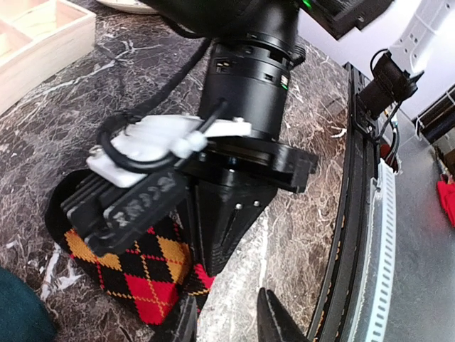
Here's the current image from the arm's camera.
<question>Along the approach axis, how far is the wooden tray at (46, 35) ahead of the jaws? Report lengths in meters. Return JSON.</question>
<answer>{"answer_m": 0.15}</answer>
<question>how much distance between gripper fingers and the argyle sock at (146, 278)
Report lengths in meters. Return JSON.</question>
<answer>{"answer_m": 0.09}</answer>
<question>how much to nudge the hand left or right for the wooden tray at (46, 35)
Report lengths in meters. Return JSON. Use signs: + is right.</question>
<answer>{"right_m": -0.18}</answer>
